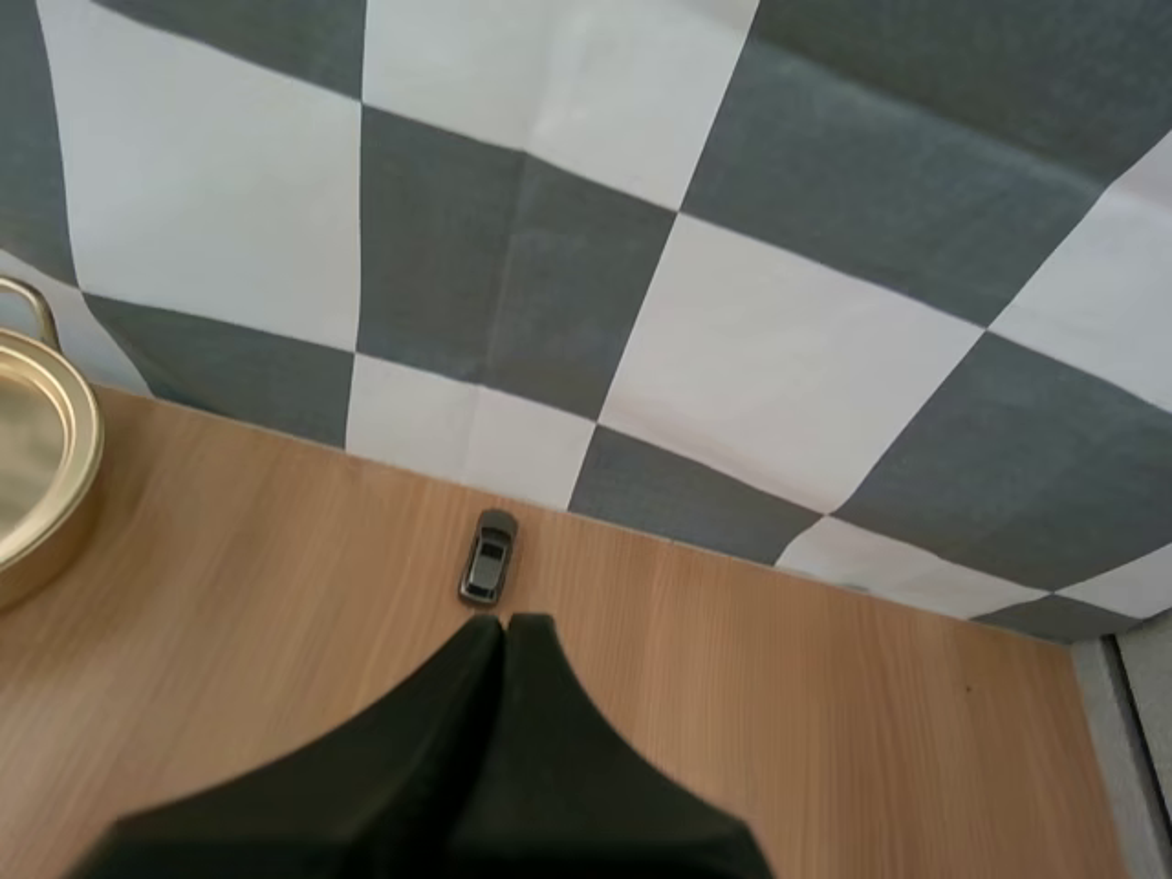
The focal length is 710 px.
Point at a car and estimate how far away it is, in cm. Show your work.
Pixel: (482, 585)
Opposite edges: (476, 604), (504, 511)
Size in pixels = √((504 - 476)² + (604 - 511)²) = 97 px
Physical size ≈ 6.5 cm
Distance = focal length × physical size / size in pixels = 710 × 6.5 / 97 = 47.6 cm
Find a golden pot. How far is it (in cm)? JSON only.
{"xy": [50, 416], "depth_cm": 38.0}
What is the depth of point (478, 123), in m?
0.328
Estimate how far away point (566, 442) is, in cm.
46.6
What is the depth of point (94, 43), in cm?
33.0
